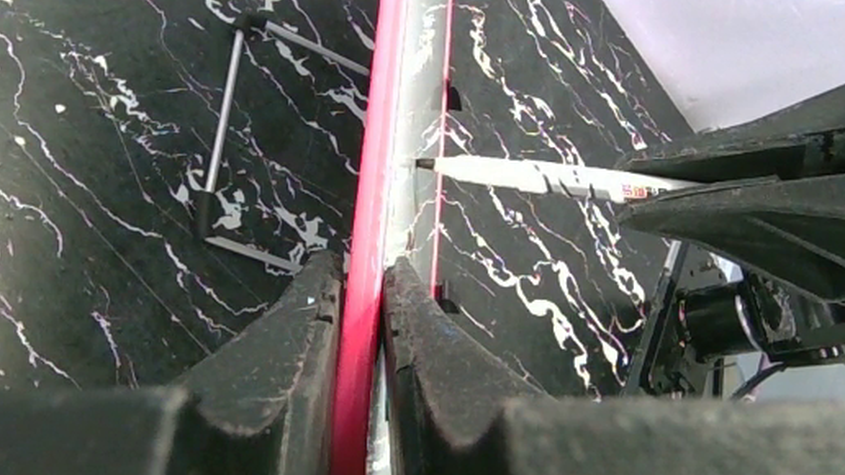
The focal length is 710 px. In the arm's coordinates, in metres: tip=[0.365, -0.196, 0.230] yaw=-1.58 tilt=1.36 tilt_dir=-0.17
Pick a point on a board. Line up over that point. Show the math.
Board: pixel (395, 233)
Going straight down, the gripper lands at: (54, 387)
Offset right in the picture: about -0.004 m
Offset up in the picture: about 0.002 m
Picture right, in the arm's axes = (cos(yaw), sin(yaw)) = (cos(-1.58), sin(-1.58)) = (-0.009, -1.000)
Picture up, in the arm's axes = (-sin(yaw), cos(yaw)) = (1.000, -0.009)
Move = offset right * picture right + offset up * picture up = -0.004 * (-0.009, -1.000) + 0.002 * (1.000, -0.009) = (0.002, 0.004) m
New position = tip + move = (0.365, -0.196) + (0.002, 0.004) = (0.367, -0.192) m
Distance to move = sqrt(0.002^2 + 0.004^2) = 0.004 m
Lined up before the move (within 0.02 m)? 0.004 < 0.02, so yes
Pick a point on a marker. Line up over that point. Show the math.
Marker: pixel (511, 174)
Going straight down, the gripper lands at: (54, 387)
Offset right in the picture: about 0.073 m
Offset up in the picture: about 0.049 m
Picture right, in the arm's axes = (cos(yaw), sin(yaw)) = (cos(-1.58), sin(-1.58)) = (-0.009, -1.000)
Picture up, in the arm's axes = (-sin(yaw), cos(yaw)) = (1.000, -0.009)
Move = offset right * picture right + offset up * picture up = 0.073 * (-0.009, -1.000) + 0.049 * (1.000, -0.009) = (0.048, -0.073) m
New position = tip + move = (0.365, -0.196) + (0.048, -0.073) = (0.413, -0.269) m
Distance to move = sqrt(0.048^2 + (-0.073)^2) = 0.087 m
Lined up before the move (within 0.02 m)? 0.087 >= 0.02, so no
